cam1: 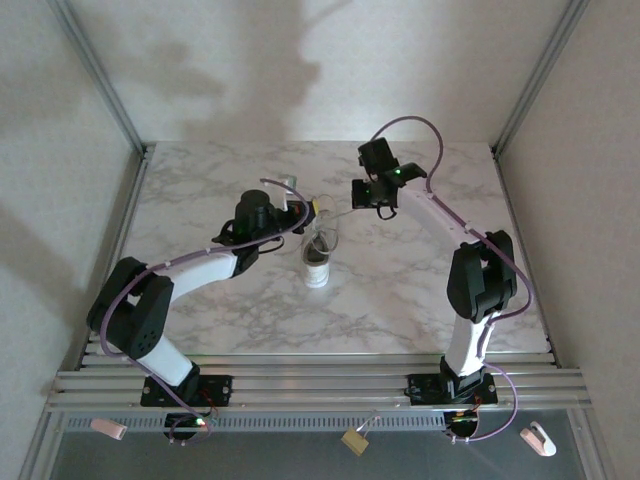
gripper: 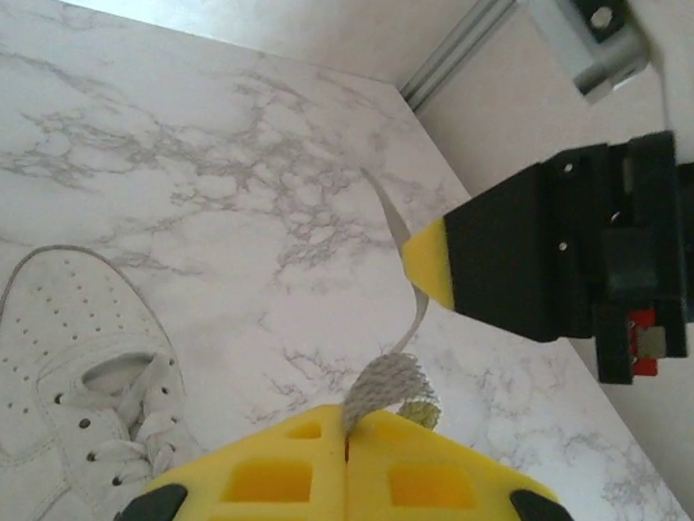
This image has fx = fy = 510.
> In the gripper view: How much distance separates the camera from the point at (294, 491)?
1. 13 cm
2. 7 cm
2
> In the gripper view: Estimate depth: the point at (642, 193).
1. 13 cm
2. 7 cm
1
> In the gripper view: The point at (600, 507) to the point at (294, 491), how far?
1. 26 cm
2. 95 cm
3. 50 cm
3
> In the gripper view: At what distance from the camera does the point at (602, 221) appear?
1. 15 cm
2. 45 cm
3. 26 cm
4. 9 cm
1
